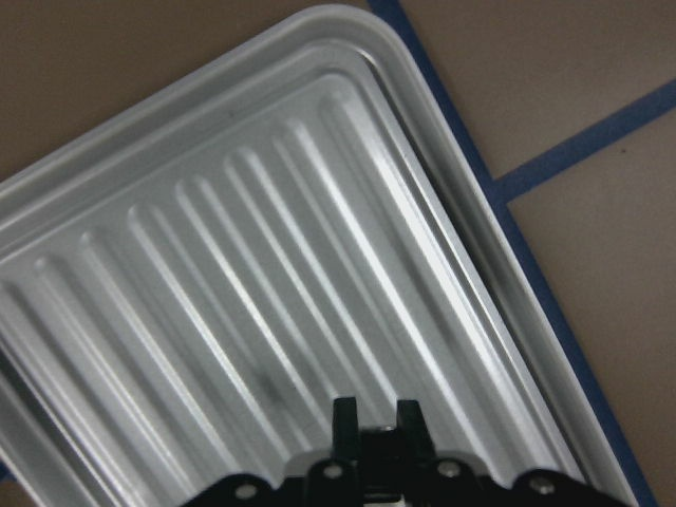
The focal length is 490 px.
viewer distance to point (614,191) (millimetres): 193
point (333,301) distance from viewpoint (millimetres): 191
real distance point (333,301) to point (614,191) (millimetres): 118
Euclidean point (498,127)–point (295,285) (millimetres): 98
